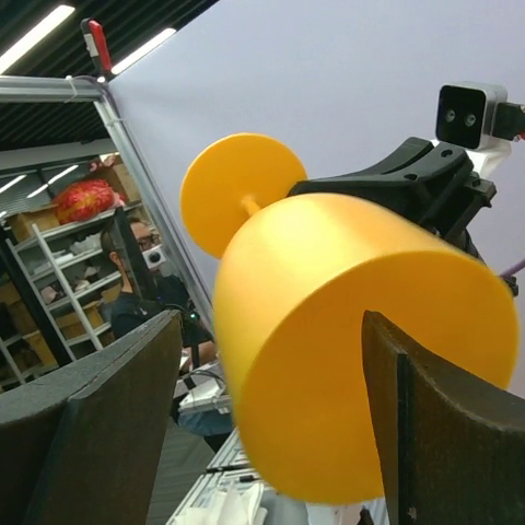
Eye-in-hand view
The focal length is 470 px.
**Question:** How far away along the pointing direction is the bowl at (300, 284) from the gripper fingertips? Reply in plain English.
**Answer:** In the gripper's forward direction, the gap from the tips to the bowl at (300, 284) measures 1.0 cm.

